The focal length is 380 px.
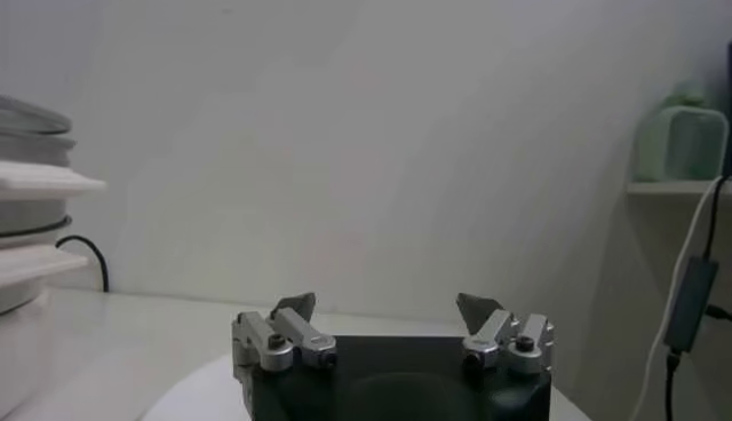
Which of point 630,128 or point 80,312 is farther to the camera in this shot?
point 630,128

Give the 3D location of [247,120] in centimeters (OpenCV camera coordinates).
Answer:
(-19.4, -14.9, 59.8)

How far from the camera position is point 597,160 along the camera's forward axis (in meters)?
0.66

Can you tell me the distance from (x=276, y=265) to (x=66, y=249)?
318mm

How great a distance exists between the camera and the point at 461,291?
654mm

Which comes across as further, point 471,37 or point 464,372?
point 471,37

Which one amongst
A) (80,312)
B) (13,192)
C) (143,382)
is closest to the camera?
(13,192)

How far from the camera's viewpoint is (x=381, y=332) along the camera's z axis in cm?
57.3

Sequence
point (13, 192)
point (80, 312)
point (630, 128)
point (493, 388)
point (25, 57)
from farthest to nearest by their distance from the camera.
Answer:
1. point (630, 128)
2. point (25, 57)
3. point (80, 312)
4. point (13, 192)
5. point (493, 388)

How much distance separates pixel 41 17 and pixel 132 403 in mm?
587

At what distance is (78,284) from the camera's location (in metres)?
0.59

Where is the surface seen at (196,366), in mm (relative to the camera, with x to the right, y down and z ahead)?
(-184, 160, 397)

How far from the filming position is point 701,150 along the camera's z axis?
64.3 cm

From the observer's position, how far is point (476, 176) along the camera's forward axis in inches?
25.27

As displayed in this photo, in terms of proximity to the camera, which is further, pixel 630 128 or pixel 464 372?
pixel 630 128

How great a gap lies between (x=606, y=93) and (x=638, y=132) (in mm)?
93

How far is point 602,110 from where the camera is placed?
0.66m

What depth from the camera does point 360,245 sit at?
2.067ft

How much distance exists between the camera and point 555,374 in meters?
0.69

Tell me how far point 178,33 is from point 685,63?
0.86m

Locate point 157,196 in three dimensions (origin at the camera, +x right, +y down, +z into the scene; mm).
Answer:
(-334, -29, 592)

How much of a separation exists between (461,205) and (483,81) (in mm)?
209

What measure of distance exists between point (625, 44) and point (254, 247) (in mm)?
722
